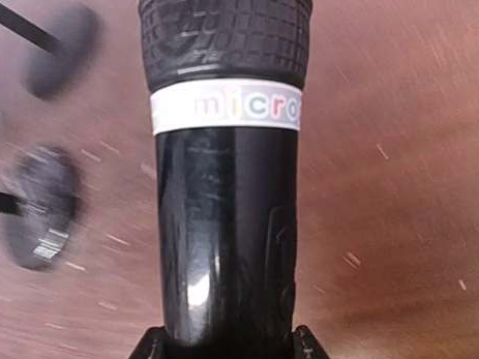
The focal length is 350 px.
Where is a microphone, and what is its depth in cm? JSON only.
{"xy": [226, 4], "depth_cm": 7.0}
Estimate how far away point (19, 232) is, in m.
0.272
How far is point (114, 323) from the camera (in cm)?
22.6
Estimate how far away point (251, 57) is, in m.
0.070
